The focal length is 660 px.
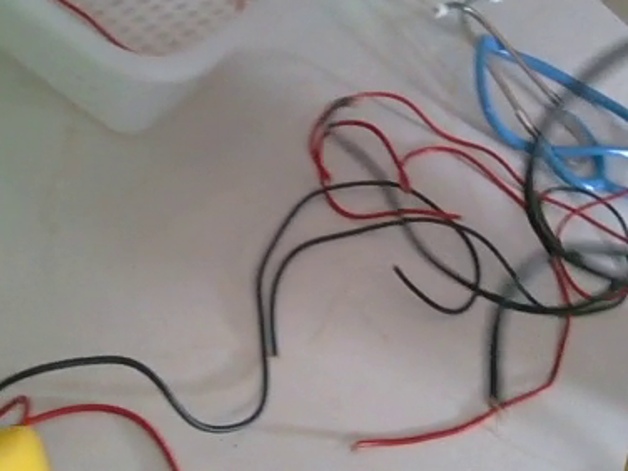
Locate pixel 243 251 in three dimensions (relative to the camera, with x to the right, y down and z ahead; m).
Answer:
(-0.040, 0.009, 0.371)

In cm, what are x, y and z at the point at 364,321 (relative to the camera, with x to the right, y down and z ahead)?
(2.9, 4.8, 37.4)

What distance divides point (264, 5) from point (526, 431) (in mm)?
272

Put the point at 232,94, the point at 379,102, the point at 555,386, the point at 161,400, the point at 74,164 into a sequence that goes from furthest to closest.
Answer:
the point at 379,102 > the point at 232,94 > the point at 555,386 > the point at 74,164 > the point at 161,400

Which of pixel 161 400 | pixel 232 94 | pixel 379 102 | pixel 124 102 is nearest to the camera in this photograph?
pixel 161 400

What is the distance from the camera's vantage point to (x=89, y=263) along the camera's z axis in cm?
34.0

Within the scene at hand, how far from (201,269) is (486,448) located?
0.183 m

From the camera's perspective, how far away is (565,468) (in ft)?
1.206

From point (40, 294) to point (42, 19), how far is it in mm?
132

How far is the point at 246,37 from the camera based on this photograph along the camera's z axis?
0.314 m

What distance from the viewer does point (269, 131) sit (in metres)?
0.419

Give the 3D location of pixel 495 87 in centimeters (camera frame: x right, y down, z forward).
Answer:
(14.2, -11.6, 50.8)

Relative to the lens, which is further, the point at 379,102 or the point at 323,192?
the point at 379,102

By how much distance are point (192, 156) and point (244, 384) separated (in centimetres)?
14.1

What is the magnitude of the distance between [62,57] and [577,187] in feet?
1.168

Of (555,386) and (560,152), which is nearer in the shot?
(555,386)

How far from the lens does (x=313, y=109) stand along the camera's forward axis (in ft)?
1.445

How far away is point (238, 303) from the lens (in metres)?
0.355

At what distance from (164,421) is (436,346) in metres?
0.158

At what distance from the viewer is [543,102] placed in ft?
1.701

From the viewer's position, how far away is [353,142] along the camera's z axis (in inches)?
17.19

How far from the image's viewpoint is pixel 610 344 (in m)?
0.420

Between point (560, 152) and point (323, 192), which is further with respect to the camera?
point (560, 152)
